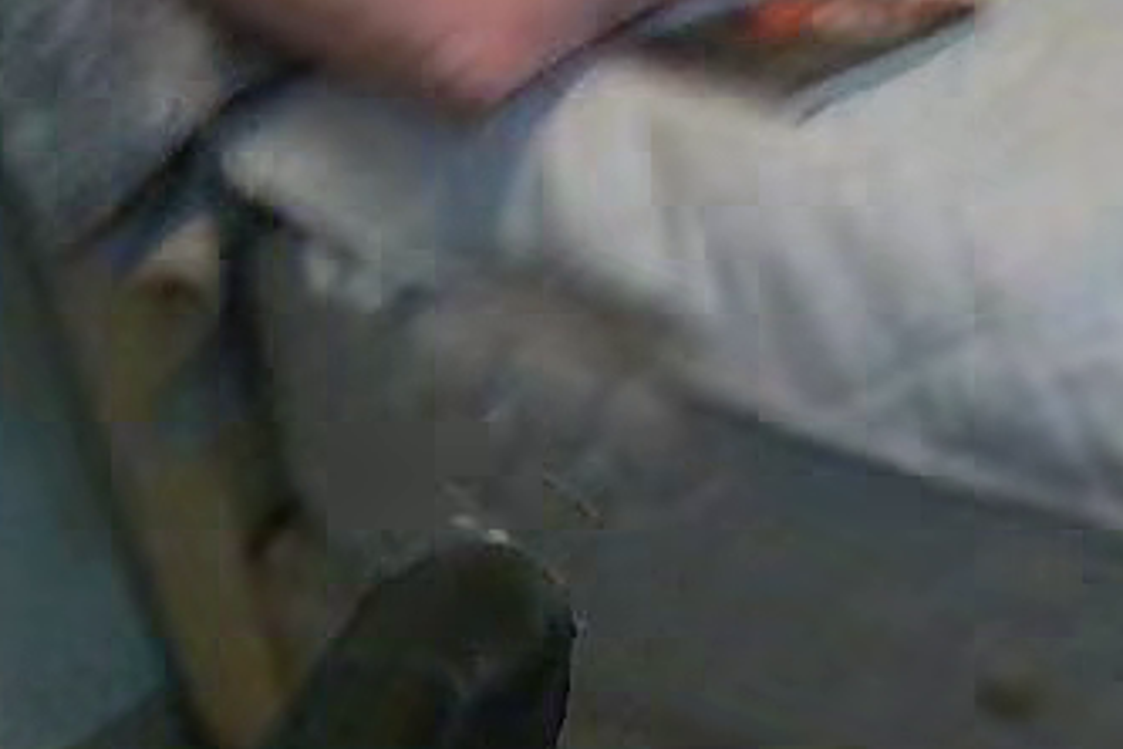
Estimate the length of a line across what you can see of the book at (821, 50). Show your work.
Real size: about 16.8 cm
Opposite edges: (642, 50), (935, 50)
Size in pixels = 935 - 642 = 293 px
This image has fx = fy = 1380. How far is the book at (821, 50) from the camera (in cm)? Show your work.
Distance from the camera = focal length * real size / size in pixels = 1380 * 16.8 / 293 = 79.1 cm
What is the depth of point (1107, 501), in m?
0.553
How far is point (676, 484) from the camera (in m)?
0.689
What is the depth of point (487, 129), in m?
0.738
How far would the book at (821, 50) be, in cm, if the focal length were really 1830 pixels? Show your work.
Distance from the camera = focal length * real size / size in pixels = 1830 * 16.8 / 293 = 104.9 cm
